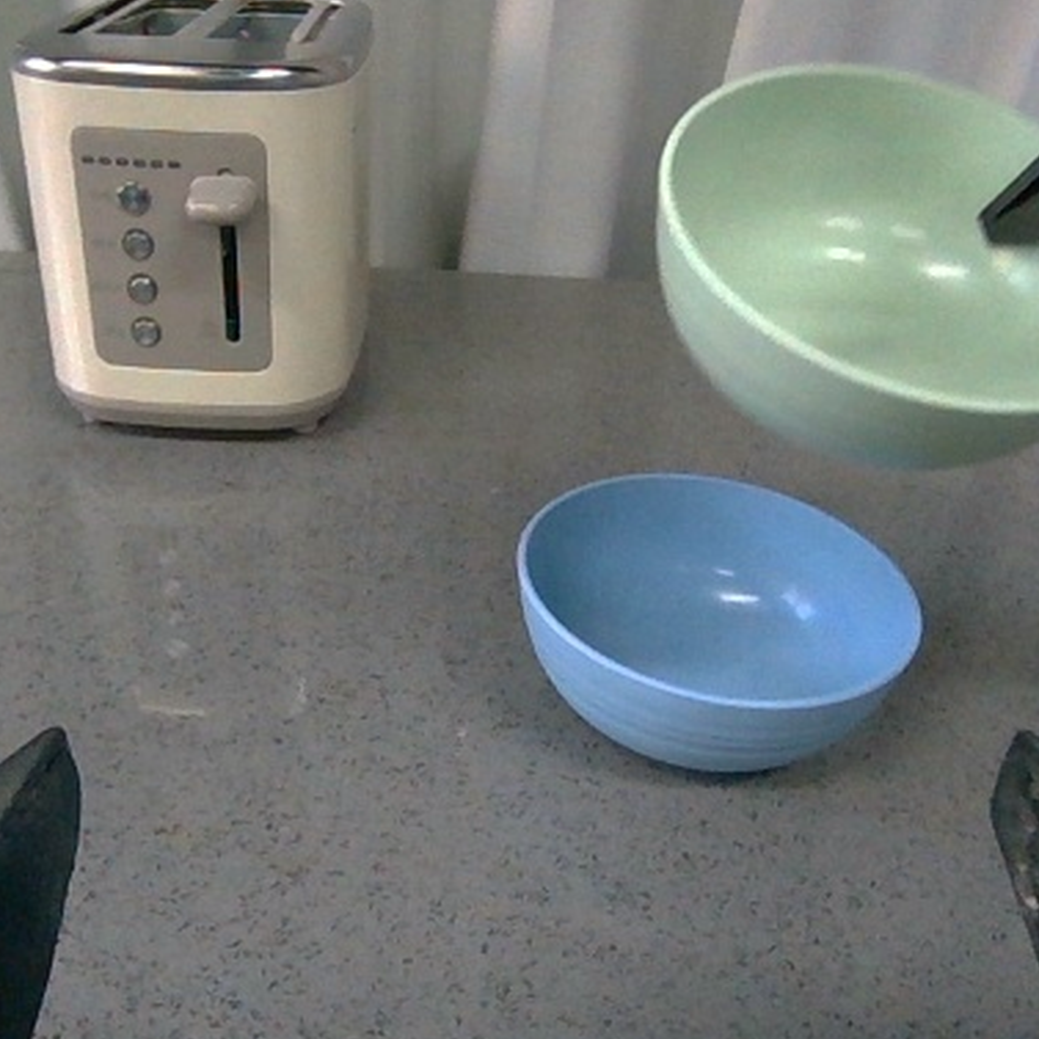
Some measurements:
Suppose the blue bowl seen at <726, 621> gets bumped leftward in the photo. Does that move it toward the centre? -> yes
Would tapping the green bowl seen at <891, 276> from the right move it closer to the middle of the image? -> yes
